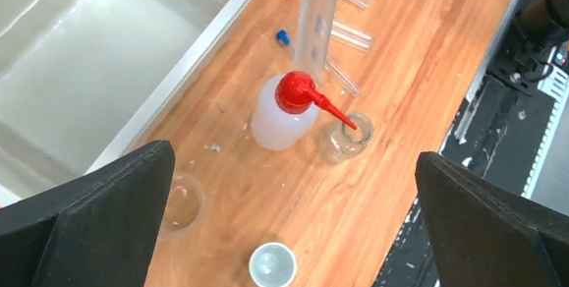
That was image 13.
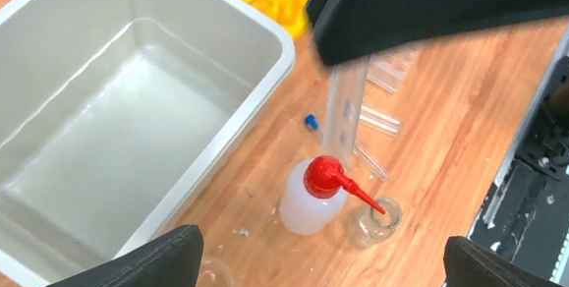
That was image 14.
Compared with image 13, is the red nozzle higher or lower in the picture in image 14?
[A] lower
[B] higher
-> A
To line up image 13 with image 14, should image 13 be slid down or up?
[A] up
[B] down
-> B
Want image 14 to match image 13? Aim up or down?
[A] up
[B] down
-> B
